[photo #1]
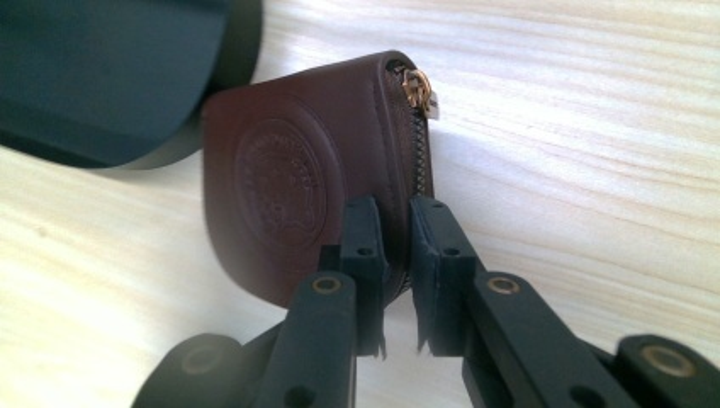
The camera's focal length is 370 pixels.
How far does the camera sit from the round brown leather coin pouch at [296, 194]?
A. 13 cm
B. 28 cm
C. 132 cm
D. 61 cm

A

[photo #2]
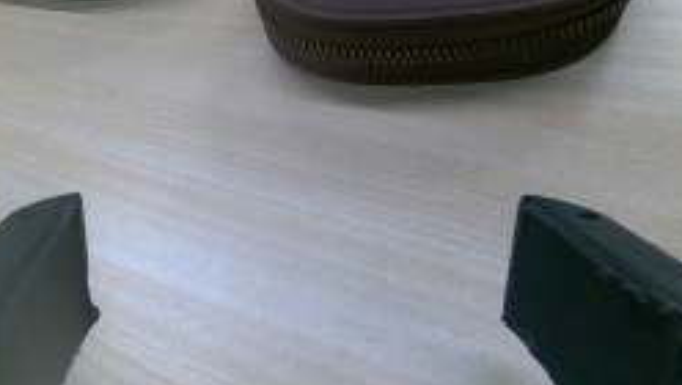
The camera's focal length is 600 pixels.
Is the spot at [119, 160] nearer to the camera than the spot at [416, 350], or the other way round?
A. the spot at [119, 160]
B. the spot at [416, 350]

B

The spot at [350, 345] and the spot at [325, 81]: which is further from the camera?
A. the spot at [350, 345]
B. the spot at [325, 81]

B

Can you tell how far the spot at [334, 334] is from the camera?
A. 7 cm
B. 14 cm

B

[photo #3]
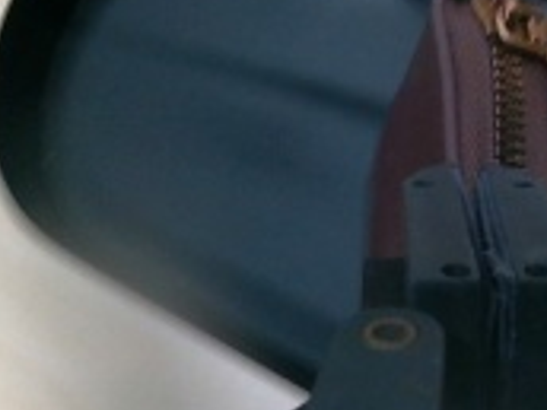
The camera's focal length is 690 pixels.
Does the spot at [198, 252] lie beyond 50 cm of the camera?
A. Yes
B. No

B

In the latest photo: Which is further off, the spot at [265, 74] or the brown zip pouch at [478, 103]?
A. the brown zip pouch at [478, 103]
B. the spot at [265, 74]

B

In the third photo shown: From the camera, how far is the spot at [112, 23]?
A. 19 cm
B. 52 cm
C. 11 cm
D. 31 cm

D

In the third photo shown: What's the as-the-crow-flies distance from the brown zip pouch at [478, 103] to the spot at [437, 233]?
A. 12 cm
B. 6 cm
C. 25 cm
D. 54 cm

B

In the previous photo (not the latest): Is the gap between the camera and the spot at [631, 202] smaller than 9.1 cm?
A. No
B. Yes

A

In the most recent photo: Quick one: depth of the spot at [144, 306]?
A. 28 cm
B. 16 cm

A

